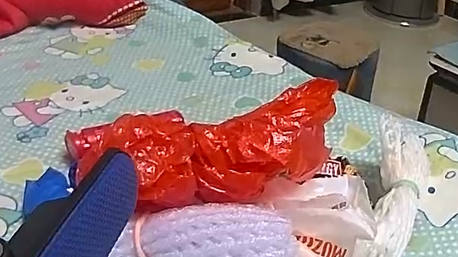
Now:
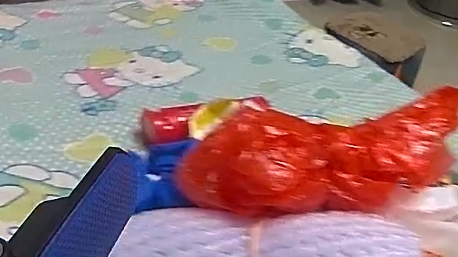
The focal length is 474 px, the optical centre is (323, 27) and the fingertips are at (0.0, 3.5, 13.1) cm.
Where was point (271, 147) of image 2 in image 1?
[140, 147]
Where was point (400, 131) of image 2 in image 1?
[263, 124]
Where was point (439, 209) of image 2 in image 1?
[321, 197]
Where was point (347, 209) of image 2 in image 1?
[221, 201]
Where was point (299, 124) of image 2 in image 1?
[170, 125]
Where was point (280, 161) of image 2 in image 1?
[147, 159]
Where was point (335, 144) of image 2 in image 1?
[200, 141]
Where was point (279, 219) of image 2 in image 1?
[159, 213]
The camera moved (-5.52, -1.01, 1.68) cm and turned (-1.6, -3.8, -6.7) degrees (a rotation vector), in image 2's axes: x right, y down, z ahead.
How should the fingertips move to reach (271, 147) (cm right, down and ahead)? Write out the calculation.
Match in image 1: (140, 147)
Lens distortion: too large to triangulate
Depth by eye ≈ 19.5 cm
Right of the camera ≈ -2.2 cm
Down from the camera ≈ 5.1 cm
Offset = (right, down, depth) − fingertips = (-2.2, 5.1, 19.5) − (0.0, 3.5, 13.1) = (-2.2, 1.6, 6.4) cm
Between the fingers? no
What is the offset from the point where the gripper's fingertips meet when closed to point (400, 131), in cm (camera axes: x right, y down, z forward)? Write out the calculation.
Match in image 1: (263, 124)
Lens distortion: small
Without the rotation = (263, 124) rotated by (1.6, 3.8, 6.7) degrees = (285, 104)
Shift in x = 285 − 400 = -115 px
Pixels from centre = 285 − 323 = -38 px
Depth = (focal length × move right − pixels from centre × move ahead) / shift = (474 × (-5.52) − (-38) × 1.68) / (-115) = (-2616.48 − (-63.84)) / (-115) = -2552.64 / (-115) = 22.2 cm
Right of the camera ≈ 3.7 cm
Down from the camera ≈ 5.1 cm
Offset = (right, down, depth) − fingertips = (3.7, 5.1, 22.2) − (0.0, 3.5, 13.1) = (3.7, 1.6, 9.1) cm
Between the fingers? no
